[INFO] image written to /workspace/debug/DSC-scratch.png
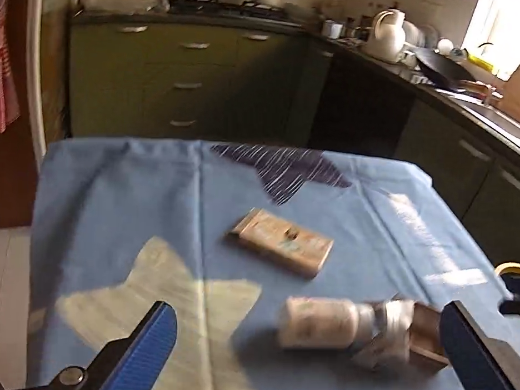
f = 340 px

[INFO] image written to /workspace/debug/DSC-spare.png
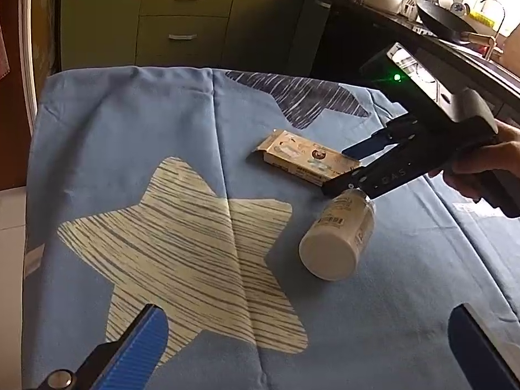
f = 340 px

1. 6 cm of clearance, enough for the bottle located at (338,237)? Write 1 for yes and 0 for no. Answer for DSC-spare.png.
1
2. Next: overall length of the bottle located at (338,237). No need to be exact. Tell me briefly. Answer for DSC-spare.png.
Best guess, 8 cm.
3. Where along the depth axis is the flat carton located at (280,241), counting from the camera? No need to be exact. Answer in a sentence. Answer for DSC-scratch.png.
I'd say 40 cm.
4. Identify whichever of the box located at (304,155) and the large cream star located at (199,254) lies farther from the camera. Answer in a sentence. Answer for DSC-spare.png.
The box lies farther out.
